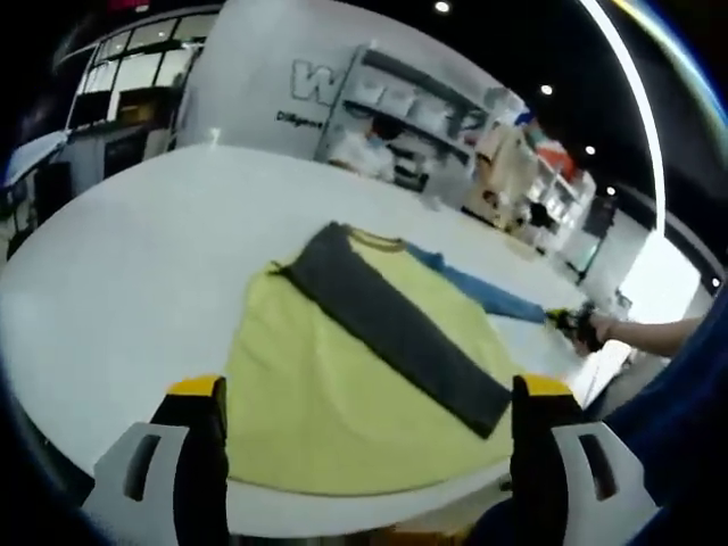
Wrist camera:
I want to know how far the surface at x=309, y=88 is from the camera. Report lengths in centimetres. 199.5
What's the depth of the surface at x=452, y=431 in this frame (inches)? 7.2
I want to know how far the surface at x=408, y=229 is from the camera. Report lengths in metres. 0.639
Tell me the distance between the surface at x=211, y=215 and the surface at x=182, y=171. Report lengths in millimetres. 310
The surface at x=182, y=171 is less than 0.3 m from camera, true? No.
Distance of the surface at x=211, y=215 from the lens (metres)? 0.341
